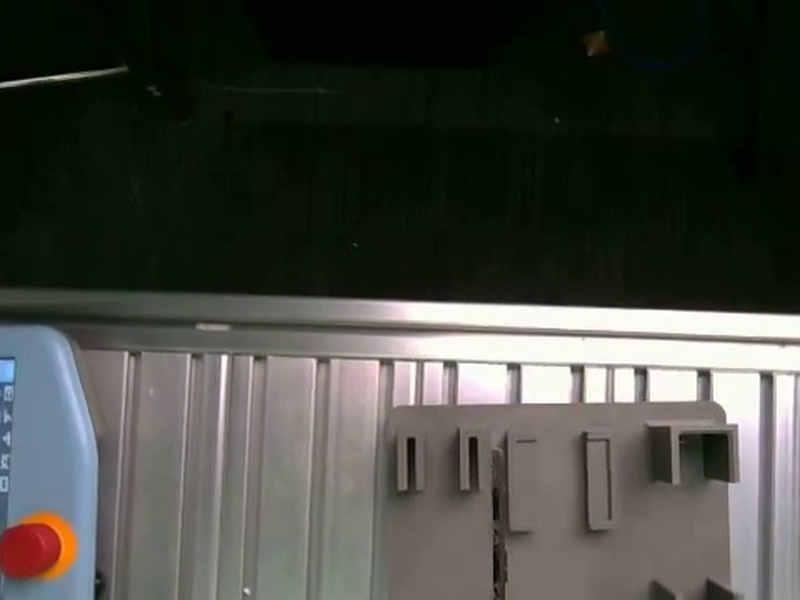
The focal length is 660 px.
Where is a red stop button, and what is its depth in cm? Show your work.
Pixel: (25, 549)
Edge pixels: (28, 524), (28, 577)
Apparent size = 577 − 524 = 53 px
Physical size ≈ 2.8 cm
Depth = focal length × physical size ÷ apparent size = 660 × 2.8 ÷ 53 = 34.9 cm
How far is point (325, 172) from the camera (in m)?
1.229
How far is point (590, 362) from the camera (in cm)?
41.0
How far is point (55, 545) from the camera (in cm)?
35.4
